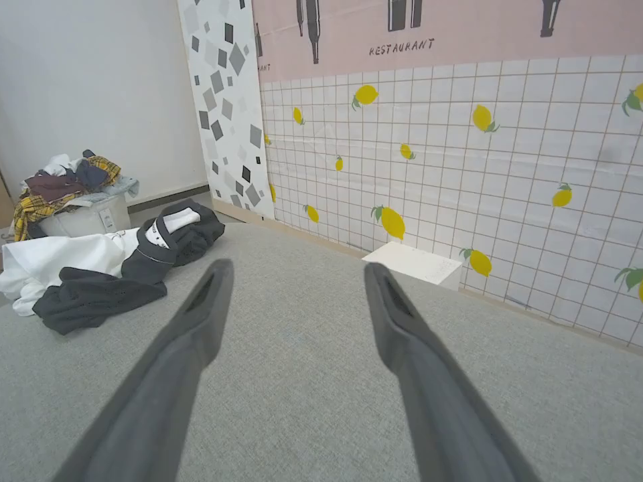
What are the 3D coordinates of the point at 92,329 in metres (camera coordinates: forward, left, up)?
(0.342, 0.257, -0.099)

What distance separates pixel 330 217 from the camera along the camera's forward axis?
3.765 feet

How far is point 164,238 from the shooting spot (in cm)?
42.9

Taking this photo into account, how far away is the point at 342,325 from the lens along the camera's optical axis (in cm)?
33.5

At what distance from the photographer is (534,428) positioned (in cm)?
23.3

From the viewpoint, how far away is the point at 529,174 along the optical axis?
2.331ft

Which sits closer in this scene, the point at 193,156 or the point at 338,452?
the point at 338,452

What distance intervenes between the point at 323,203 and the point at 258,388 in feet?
3.015

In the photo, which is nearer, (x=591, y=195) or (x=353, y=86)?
(x=591, y=195)

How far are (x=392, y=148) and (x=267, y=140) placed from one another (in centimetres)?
52.7

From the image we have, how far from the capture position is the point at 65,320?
333 mm

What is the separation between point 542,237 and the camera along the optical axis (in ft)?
2.406

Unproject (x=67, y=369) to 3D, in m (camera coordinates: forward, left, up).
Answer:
(0.285, 0.240, -0.123)

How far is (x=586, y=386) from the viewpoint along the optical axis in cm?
26.5

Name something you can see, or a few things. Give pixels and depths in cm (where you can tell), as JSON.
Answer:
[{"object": "lemon-print tiled wall", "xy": [494, 187], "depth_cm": 76.4}, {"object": "garment", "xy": [94, 264]}]

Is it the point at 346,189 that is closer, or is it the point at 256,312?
the point at 256,312

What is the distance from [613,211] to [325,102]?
72.4 cm

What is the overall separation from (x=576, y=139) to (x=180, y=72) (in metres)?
1.853
